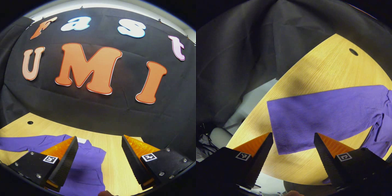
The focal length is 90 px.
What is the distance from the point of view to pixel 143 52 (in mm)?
395

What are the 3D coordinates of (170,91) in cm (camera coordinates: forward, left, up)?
(46.1, -51.8, 5.9)

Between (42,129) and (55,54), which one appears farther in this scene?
(42,129)

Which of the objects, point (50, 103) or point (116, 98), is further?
point (50, 103)

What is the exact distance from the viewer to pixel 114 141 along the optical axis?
58.7 centimetres

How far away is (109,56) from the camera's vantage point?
0.42 m

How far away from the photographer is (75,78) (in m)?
0.49

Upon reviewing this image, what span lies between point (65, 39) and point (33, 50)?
1.029 feet

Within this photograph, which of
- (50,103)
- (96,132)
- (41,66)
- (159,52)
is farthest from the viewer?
(96,132)

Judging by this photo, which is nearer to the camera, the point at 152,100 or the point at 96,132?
the point at 152,100

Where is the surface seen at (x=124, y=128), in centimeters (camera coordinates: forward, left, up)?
(61.9, -20.7, -26.9)

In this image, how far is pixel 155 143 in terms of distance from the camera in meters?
0.63

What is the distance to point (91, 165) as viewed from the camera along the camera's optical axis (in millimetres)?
309

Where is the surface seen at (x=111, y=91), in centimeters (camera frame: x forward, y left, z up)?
(49.8, -7.8, 4.2)

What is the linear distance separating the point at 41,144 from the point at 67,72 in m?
0.52

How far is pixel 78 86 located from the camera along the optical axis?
0.51 meters

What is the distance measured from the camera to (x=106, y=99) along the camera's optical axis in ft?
1.73

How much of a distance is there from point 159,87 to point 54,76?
2.252 ft

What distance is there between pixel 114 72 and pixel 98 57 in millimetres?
131

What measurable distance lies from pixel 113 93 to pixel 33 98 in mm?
628

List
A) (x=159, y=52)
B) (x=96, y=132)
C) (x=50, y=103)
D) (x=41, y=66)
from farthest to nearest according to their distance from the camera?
1. (x=96, y=132)
2. (x=50, y=103)
3. (x=41, y=66)
4. (x=159, y=52)

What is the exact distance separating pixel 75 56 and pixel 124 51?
0.912ft

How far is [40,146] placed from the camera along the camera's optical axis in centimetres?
33.7
